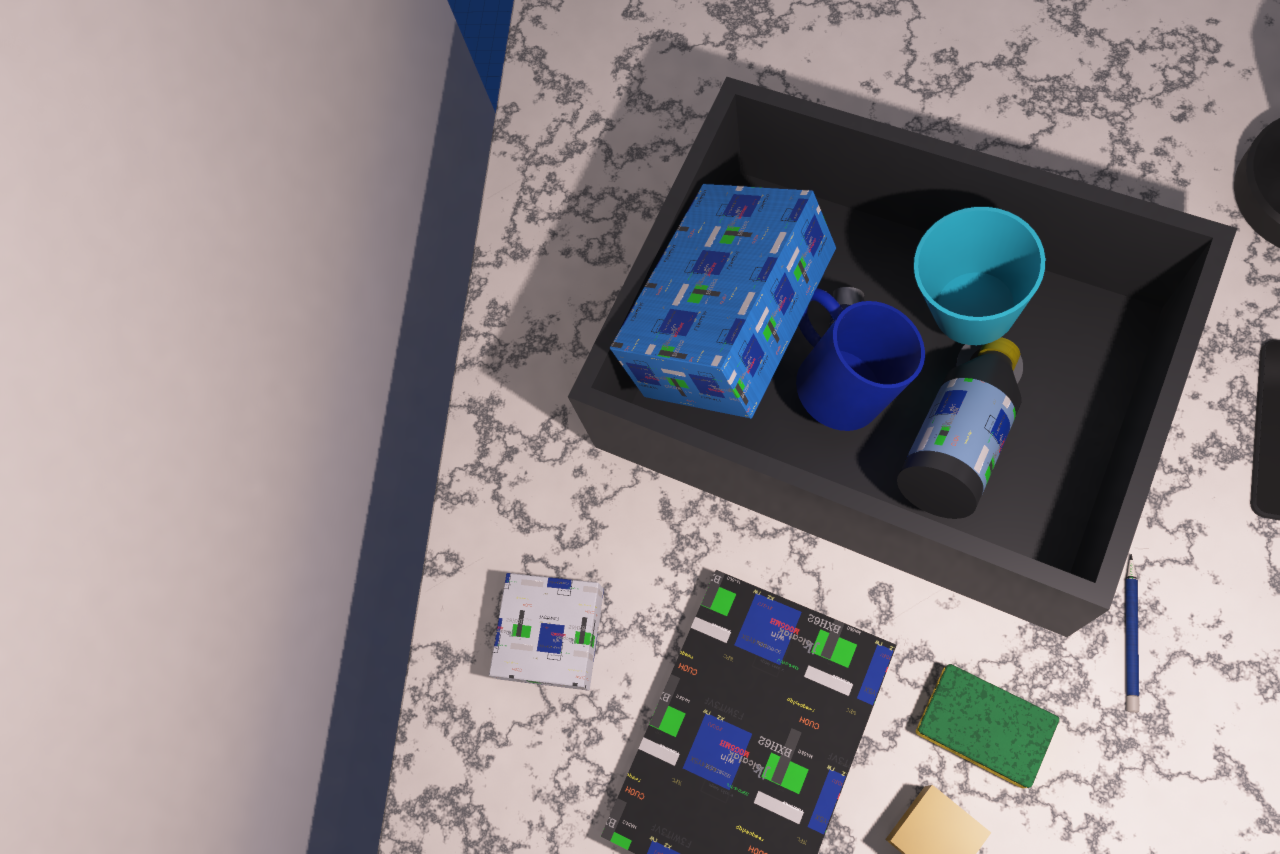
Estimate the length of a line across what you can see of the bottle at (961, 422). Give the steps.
Actual span ≈ 5.8 cm
Edges: (930, 409), (1004, 442)
Span in pixels = √((1004 - 930)² + (442 - 409)²) = 81 px
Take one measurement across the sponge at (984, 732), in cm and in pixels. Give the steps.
Actual span ≈ 5.6 cm
Edges: (971, 761), (1005, 691)
Span in pixels = √((1005 - 971)² + (761 - 691)²) = 78 px
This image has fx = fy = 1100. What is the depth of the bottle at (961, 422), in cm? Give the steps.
Distance from the camera = focal length × actual span / span in pixels = 1100 × 5.8 / 81 = 78.8 cm
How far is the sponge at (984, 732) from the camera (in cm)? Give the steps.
Distance from the camera = focal length × actual span / span in pixels = 1100 × 5.6 / 78 = 79.0 cm
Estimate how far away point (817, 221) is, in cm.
82.4
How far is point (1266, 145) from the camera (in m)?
0.901
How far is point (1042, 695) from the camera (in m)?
0.817
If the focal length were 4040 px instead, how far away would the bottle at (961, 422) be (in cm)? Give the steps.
Distance from the camera = focal length × actual span / span in pixels = 4040 × 5.8 / 81 = 289.3 cm
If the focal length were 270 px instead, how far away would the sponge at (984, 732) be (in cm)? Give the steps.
Distance from the camera = focal length × actual span / span in pixels = 270 × 5.6 / 78 = 19.4 cm
